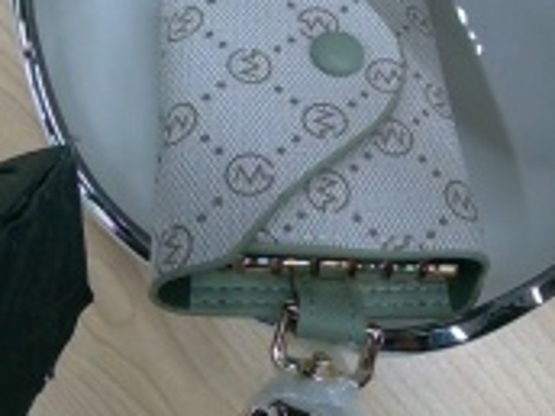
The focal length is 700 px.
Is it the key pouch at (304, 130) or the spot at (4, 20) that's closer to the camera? key pouch at (304, 130)
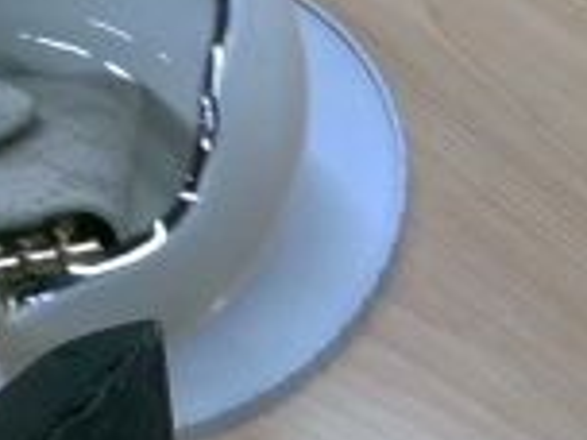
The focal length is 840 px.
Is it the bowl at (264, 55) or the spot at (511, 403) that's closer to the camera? bowl at (264, 55)
